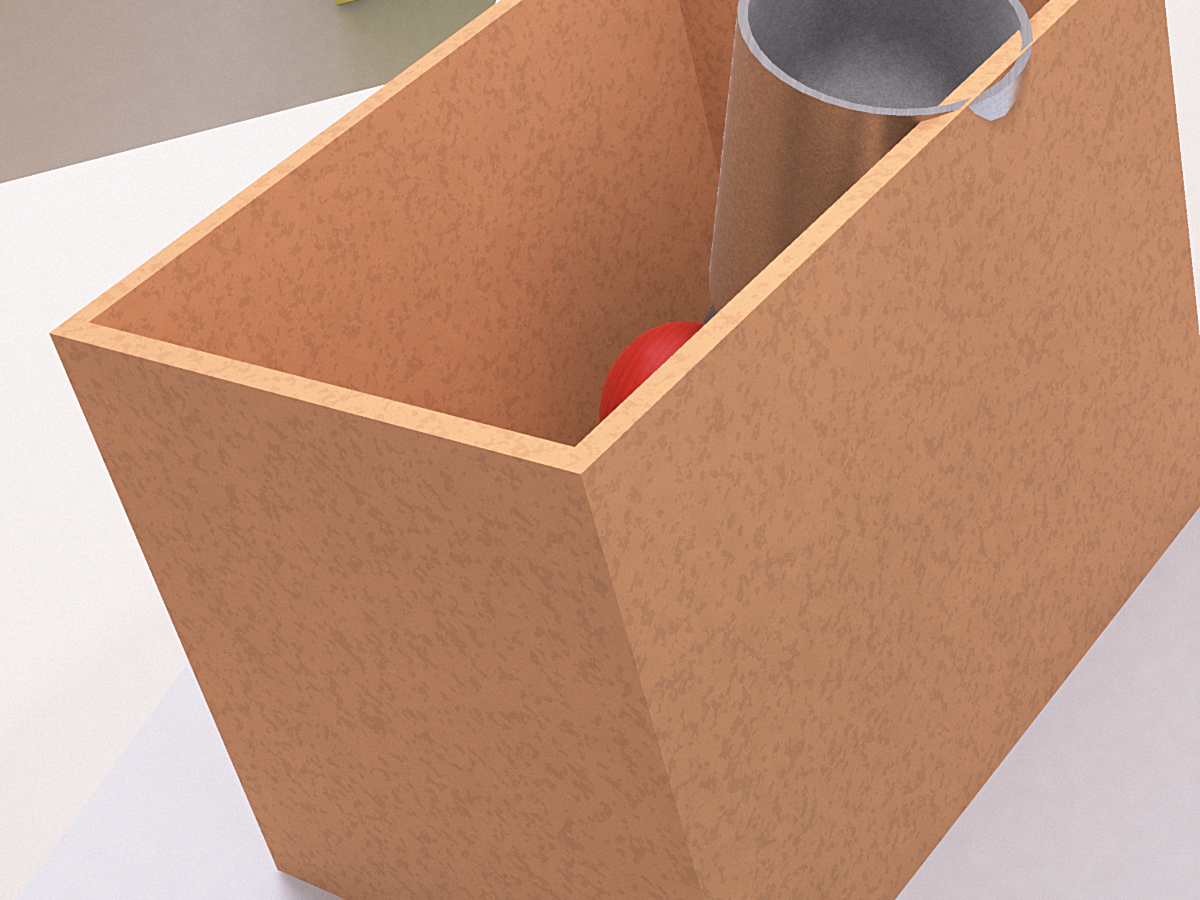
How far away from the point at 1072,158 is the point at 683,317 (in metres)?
0.221

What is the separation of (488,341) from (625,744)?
236mm

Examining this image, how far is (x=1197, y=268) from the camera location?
3.230 feet

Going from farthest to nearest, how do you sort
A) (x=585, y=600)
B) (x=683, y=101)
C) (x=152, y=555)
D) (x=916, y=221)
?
(x=683, y=101)
(x=152, y=555)
(x=916, y=221)
(x=585, y=600)

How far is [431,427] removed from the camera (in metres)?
0.600

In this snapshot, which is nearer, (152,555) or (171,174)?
(152,555)

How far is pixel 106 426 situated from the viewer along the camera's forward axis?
70.1 centimetres

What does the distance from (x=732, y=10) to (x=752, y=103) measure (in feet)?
0.570

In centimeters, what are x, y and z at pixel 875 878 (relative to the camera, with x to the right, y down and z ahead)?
(8.3, 13.0, 72.2)

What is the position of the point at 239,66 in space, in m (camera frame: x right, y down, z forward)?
(-0.476, -0.506, 3.146)

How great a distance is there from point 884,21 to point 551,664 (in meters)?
0.248

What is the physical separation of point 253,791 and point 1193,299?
35.9cm

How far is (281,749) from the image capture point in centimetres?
75.5

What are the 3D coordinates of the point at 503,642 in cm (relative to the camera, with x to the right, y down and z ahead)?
(-2.6, 5.1, 63.5)

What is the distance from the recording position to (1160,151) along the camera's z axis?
774mm

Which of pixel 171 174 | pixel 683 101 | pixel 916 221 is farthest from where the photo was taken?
pixel 171 174

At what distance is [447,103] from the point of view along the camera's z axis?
2.586ft

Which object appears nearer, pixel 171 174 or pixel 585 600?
pixel 585 600

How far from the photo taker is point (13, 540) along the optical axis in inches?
40.25

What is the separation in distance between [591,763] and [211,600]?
0.147 metres

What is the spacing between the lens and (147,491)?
2.324 ft

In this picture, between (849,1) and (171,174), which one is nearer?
(849,1)

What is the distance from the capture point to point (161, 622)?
3.110 ft
